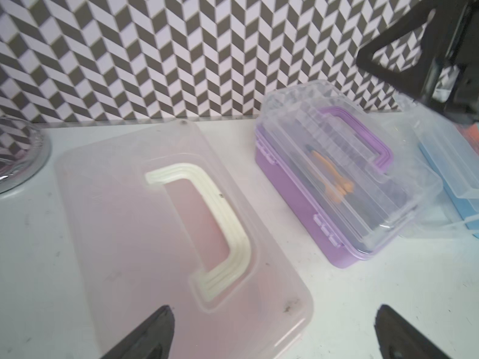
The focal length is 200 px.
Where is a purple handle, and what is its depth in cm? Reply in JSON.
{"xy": [383, 162], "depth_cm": 29.8}
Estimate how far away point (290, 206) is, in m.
0.356
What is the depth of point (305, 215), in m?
0.327
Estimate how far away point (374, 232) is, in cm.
25.1
